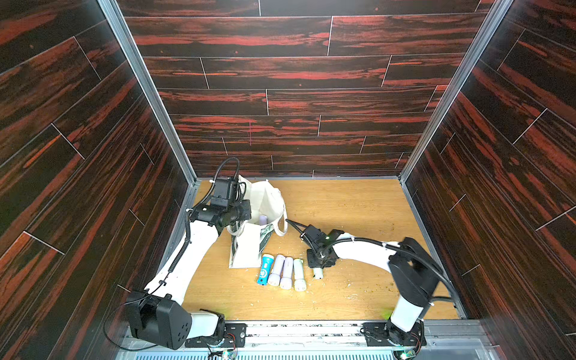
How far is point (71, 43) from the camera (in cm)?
57.1
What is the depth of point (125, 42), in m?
0.731
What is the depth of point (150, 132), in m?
0.886
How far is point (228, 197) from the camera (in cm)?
60.5
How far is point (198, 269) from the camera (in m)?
0.494
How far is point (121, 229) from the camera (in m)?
0.734
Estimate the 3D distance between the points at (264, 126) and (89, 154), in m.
0.616
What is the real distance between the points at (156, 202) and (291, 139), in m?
0.664
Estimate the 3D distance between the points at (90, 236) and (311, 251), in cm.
68.0
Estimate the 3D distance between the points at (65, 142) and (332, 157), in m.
0.971
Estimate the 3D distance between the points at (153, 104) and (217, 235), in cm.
69.5
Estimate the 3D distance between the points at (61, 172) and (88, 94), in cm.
24.0
